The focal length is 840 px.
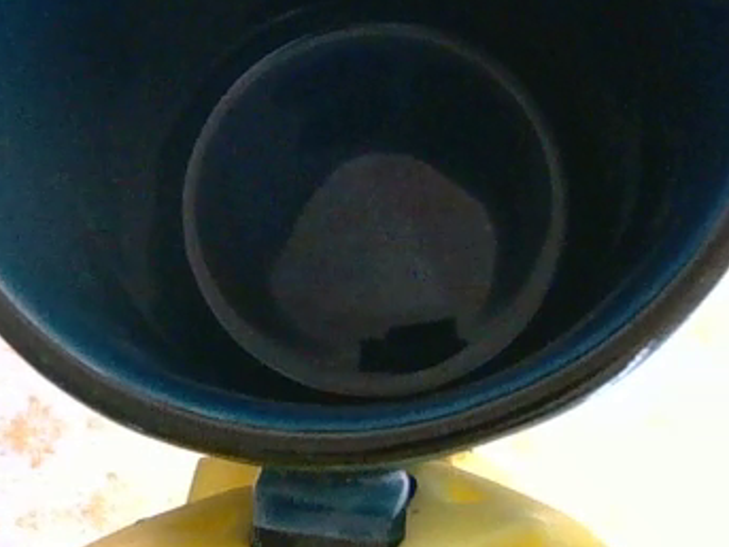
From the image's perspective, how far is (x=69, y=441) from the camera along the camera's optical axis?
0.706 metres

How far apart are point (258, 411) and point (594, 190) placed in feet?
0.244

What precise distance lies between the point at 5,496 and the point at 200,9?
0.666 m

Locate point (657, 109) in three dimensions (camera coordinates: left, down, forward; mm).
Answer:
(-38, -21, 110)

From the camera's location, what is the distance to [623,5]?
0.362ft

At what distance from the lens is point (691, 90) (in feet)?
0.329

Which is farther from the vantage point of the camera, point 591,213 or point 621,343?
point 591,213

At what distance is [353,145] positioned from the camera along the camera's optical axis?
0.469 ft

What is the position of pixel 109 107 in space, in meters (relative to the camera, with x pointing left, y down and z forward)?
(0.036, -0.023, 0.114)

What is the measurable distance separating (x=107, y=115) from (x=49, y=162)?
0.018 meters

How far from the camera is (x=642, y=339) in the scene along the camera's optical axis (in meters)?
0.072

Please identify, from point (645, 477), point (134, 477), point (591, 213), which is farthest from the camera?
point (645, 477)

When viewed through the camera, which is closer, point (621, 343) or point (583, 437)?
point (621, 343)

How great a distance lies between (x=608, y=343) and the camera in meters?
0.071

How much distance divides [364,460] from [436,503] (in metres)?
0.018

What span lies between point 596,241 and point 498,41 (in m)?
0.037

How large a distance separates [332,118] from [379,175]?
13mm

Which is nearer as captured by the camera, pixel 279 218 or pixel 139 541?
pixel 139 541

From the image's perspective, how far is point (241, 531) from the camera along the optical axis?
0.262 ft

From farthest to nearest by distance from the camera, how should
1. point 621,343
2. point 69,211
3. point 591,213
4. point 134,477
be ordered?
point 134,477
point 591,213
point 69,211
point 621,343

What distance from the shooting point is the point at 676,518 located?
2.453ft

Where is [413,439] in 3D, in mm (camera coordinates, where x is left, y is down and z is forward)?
(-4, 13, 69)

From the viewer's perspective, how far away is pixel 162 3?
11.8 centimetres
